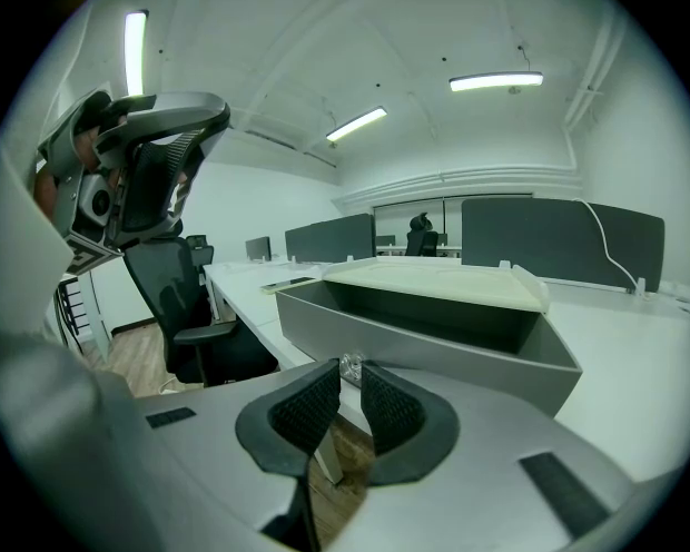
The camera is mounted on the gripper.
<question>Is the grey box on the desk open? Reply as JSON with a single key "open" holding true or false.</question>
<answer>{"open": true}</answer>
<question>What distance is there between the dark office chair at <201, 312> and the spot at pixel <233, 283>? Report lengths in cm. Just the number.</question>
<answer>47.8</answer>
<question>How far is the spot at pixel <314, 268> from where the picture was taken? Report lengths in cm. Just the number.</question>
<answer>80.3</answer>
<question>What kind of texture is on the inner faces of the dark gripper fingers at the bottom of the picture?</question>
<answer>A fine grid-like mesh</answer>
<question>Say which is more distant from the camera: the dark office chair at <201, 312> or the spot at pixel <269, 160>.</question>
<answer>spot at pixel <269, 160></answer>
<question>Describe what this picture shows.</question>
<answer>A fisheye view of a white office with desks, dark dividers and office chairs, with a gripper's dark fingers in front of an open grey box on a desk and another gripper-like device at the upper left.</answer>
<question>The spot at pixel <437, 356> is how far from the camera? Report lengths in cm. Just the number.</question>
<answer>8.6</answer>
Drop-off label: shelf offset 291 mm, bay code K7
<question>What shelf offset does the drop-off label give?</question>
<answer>The label gives a shelf offset of 291 mm.</answer>
